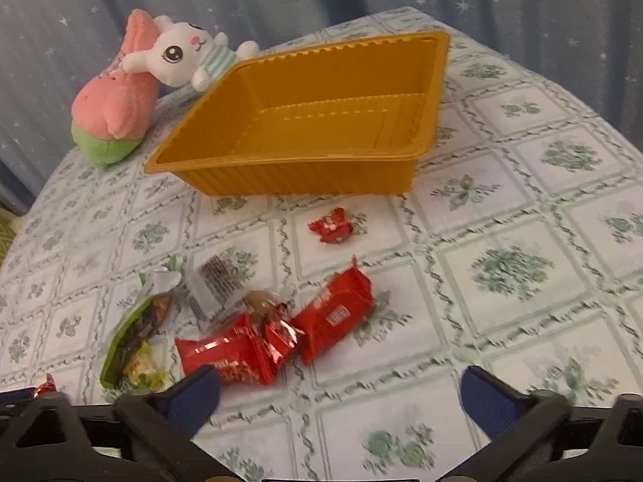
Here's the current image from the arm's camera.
How wide do my fingers need to spread to hold the large red packet located at column 345, row 300? Give it in cm. Answer: 3.0cm.
Which is nearer to the camera, would you say: the large red packet located at column 345, row 300 or the small red candy located at column 333, row 227? Answer: The large red packet.
Estimate the camera's range to the orange tray. Give it in cm. Answer: 42.5cm.
How much distance separates the camera from the white rabbit plush? Give it in cm. Answer: 48.9cm.
